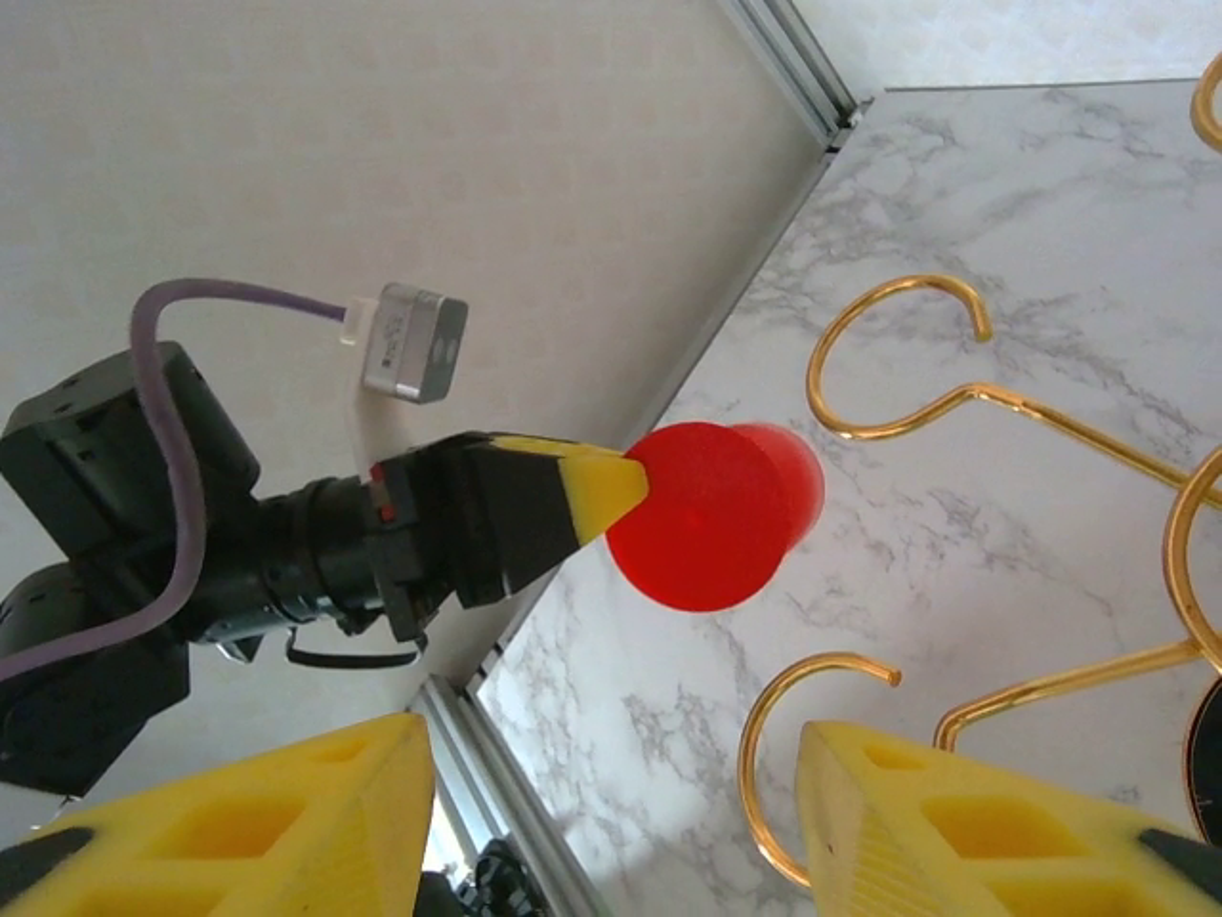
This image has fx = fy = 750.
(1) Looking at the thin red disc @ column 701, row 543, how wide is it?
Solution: 5.8cm or so.
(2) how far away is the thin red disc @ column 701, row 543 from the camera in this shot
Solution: That's 29.5cm.
